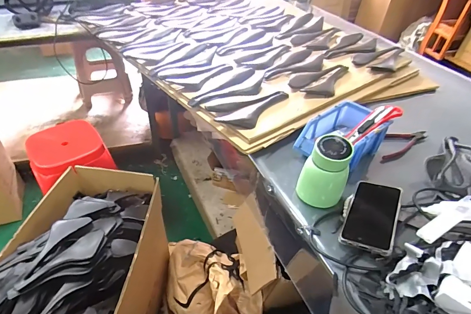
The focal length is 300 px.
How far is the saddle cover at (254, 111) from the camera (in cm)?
73.0
